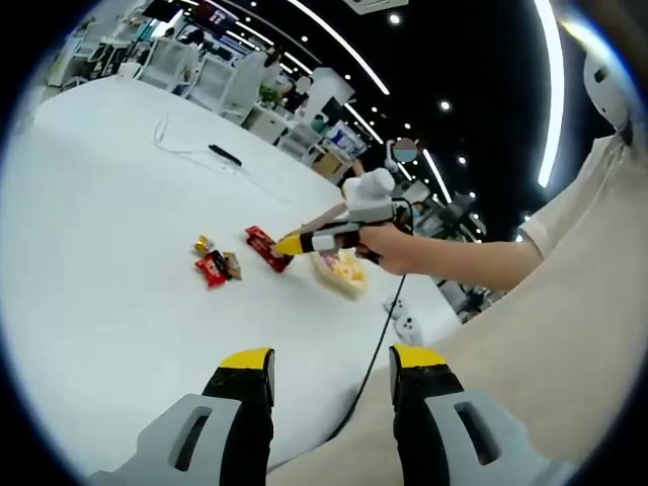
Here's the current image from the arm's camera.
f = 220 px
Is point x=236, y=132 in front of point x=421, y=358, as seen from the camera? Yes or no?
No.
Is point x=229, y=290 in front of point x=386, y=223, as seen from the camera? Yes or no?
Yes.
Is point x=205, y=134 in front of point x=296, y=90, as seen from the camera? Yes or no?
Yes.
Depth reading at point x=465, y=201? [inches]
67.0
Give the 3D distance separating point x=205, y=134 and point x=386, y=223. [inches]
25.3
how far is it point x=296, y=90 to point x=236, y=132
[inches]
136.9
